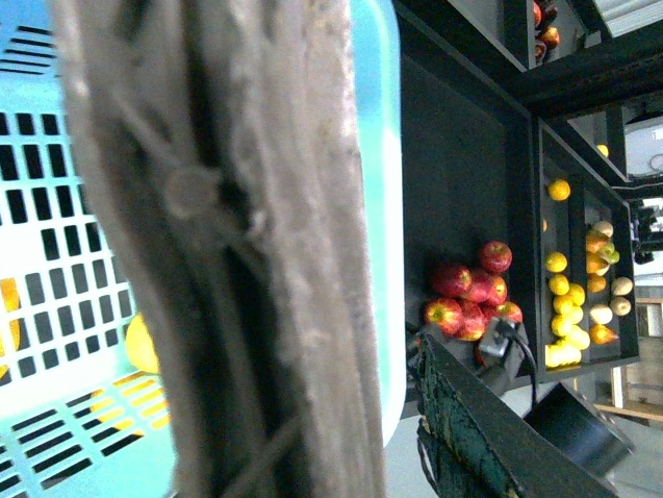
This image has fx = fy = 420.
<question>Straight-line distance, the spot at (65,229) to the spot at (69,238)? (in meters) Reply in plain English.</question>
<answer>Best guess: 0.006 meters.</answer>
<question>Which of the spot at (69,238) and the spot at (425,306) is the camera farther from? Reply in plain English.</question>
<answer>Looks like the spot at (425,306).</answer>
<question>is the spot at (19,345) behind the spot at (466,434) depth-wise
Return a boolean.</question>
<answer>True</answer>
